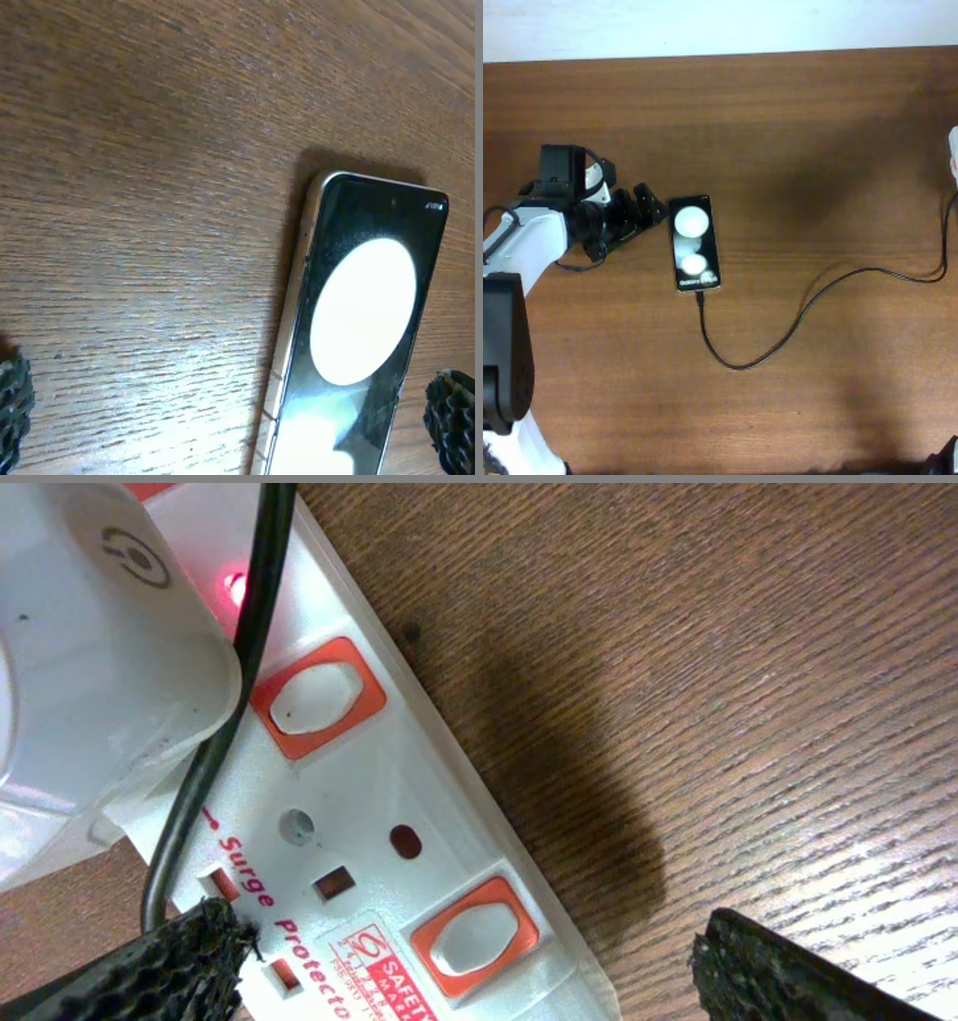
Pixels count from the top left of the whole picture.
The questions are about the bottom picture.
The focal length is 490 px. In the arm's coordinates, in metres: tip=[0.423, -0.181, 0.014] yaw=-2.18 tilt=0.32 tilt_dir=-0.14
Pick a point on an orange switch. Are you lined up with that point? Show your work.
Orange switch: at (472, 930)
Spot straight below the gripper: (473, 928)
Error right in the picture ≈ 0.000 m
Error up in the picture ≈ 0.001 m
Picture right, in the arm's axes = (cos(yaw), sin(yaw)) = (cos(-2.18), sin(-2.18)) = (-0.572, -0.820)
Picture up, in the arm's axes = (-sin(yaw), cos(yaw)) = (0.820, -0.572)
Move = error right · picture right + error up · picture up = 0.000 · (-0.572, -0.820) + 0.001 · (0.820, -0.572) = (0.001, -0.001) m
New position = tip + move = (0.423, -0.181) + (0.001, -0.001) = (0.424, -0.182) m
Distance to move = √(0.001² + (-0.001)²) = 0.001 m
Lined up (within 0.02 m)? 0.001 < 0.02, so yes
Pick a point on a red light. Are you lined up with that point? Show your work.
Red light: at (233, 587)
Spot straight below the gripper: (473, 928)
Error right in the picture ≈ -0.044 m
Error up in the picture ≈ 0.065 m
Picture right, in the arm's axes = (cos(yaw), sin(yaw)) = (cos(-2.18), sin(-2.18)) = (-0.572, -0.820)
Picture up, in the arm's axes = (-sin(yaw), cos(yaw)) = (0.820, -0.572)
Move = error right · picture right + error up · picture up = -0.044 · (-0.572, -0.820) + 0.065 · (0.820, -0.572) = (0.078, -0.001) m
New position = tip + move = (0.423, -0.181) + (0.078, -0.001) = (0.501, -0.182) m
Distance to move = √(0.078² + (-0.001)²) = 0.078 m
Lined up (within 0.02 m)? 0.078 ≥ 0.02, so no
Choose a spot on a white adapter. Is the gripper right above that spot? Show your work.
White adapter: at (90, 633)
Spot straight below the gripper: (473, 928)
Error right in the picture ≈ -0.041 m
Error up in the picture ≈ 0.054 m
Picture right, in the arm's axes = (cos(yaw), sin(yaw)) = (cos(-2.18), sin(-2.18)) = (-0.572, -0.820)
Picture up, in the arm's axes = (-sin(yaw), cos(yaw)) = (0.820, -0.572)
Move = error right · picture right + error up · picture up = -0.041 · (-0.572, -0.820) + 0.054 · (0.820, -0.572) = (0.068, 0.003) m
New position = tip + move = (0.423, -0.181) + (0.068, 0.003) = (0.491, -0.178) m
Distance to move = √(0.068² + 0.003²) = 0.068 m
Lined up (within 0.02 m)? 0.068 ≥ 0.02, so no
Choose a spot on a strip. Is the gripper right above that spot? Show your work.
Strip: at (375, 827)
Spot straight below the gripper: (473, 928)
Error right in the picture ≈ -0.018 m
Error up in the picture ≈ 0.020 m
Picture right, in the arm's axes = (cos(yaw), sin(yaw)) = (cos(-2.18), sin(-2.18)) = (-0.572, -0.820)
Picture up, in the arm's axes = (-sin(yaw), cos(yaw)) = (0.820, -0.572)
Move = error right · picture right + error up · picture up = -0.018 · (-0.572, -0.820) + 0.020 · (0.820, -0.572) = (0.027, 0.003) m
New position = tip + move = (0.423, -0.181) + (0.027, 0.003) = (0.450, -0.178) m
Distance to move = √(0.027² + 0.003²) = 0.027 m
Lined up (within 0.02 m)? 0.027 ≥ 0.02, so no
